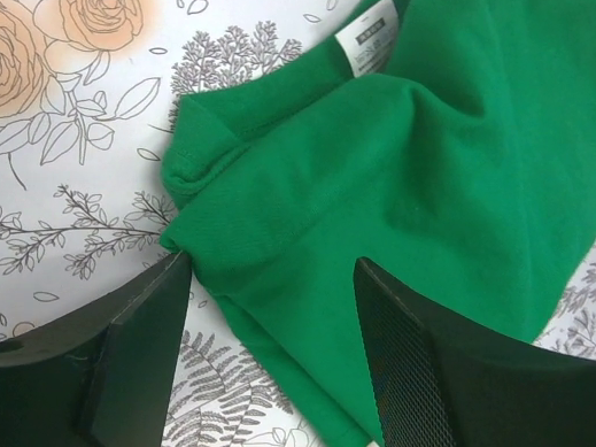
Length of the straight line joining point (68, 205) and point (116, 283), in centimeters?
Around 3.5 centimeters.
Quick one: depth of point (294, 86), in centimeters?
Around 18.1 centimeters.
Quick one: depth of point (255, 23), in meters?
Around 0.172 meters.
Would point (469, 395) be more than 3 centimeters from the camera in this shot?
Yes.
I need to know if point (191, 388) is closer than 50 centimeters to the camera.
Yes.
